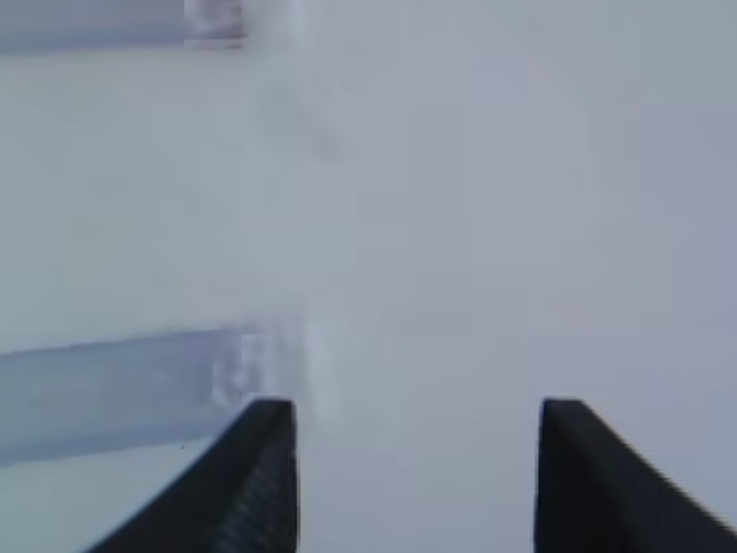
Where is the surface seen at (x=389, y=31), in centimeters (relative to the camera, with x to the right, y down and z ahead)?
(0.7, -8.0, 28.5)

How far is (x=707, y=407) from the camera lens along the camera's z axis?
0.960ft

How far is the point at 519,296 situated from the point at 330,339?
0.07 m

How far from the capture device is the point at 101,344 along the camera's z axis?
0.926ft

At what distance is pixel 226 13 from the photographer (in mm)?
282

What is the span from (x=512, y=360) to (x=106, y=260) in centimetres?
13.5

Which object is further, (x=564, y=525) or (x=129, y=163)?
(x=129, y=163)

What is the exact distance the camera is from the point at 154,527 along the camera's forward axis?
0.281 ft

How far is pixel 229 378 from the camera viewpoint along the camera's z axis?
11.18 inches

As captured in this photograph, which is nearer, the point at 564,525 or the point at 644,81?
the point at 564,525

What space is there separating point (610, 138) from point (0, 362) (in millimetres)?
208

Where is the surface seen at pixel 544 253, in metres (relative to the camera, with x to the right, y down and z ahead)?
(0.059, -0.008, 0.289)

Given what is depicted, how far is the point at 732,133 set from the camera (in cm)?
29.1

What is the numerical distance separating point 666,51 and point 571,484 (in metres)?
0.23

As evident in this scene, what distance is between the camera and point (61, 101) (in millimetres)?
281

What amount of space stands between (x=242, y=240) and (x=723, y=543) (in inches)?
8.66

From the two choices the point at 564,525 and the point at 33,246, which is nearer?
the point at 564,525

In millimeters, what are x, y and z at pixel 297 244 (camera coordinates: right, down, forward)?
(-23, -10, 285)

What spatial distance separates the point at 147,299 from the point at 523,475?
13.6 cm

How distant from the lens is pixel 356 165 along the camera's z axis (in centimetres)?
28.6

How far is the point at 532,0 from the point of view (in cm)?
28.6
